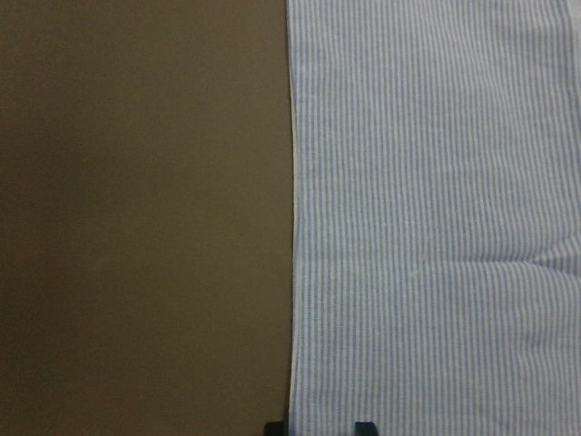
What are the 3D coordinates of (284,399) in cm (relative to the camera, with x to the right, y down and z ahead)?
(-0.3, 7.3, 17.2)

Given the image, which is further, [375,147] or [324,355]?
[375,147]

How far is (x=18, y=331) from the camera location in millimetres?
165

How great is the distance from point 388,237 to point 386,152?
4.1cm

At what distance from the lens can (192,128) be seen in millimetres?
191

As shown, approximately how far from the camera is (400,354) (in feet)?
0.59

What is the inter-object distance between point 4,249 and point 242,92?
12.1 centimetres

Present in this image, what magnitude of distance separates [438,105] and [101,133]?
0.525 ft

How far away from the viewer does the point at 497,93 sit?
0.22m

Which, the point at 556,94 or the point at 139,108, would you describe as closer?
the point at 139,108

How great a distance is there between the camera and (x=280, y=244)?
18.5 cm

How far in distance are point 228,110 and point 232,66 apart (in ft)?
0.07

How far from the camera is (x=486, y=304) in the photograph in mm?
190

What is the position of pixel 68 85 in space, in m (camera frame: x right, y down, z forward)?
(-0.099, -0.060, 0.188)

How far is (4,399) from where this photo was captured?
160 millimetres

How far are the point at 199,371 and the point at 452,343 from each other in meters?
0.11

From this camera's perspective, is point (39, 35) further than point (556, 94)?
No

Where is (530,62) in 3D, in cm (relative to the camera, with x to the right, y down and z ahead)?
(12.8, -8.4, 22.4)

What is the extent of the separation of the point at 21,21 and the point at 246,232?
0.14 meters

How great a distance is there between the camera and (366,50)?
21.3 centimetres

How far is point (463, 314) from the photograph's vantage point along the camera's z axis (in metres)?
0.19
